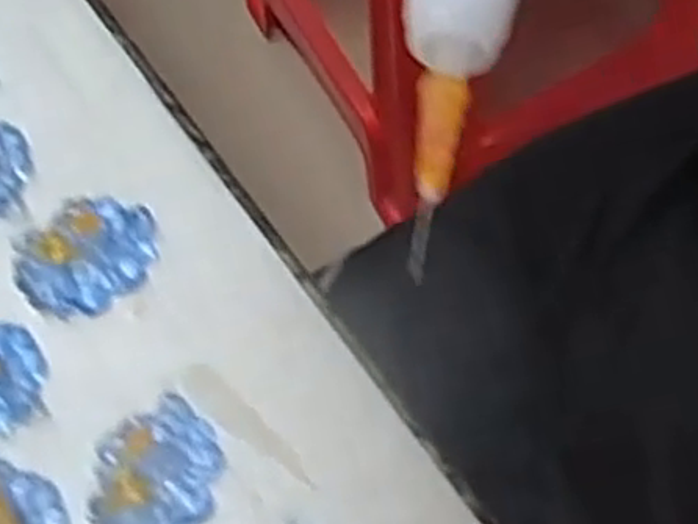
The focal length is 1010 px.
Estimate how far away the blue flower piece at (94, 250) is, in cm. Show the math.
Endpoints: (15, 255), (157, 255)
Actual size: about 3.9 cm
Size in pixels = 157 - 15 = 142 px
Distance from the camera = focal length * actual size / size in pixels = 1010 * 3.9 / 142 = 27.7 cm
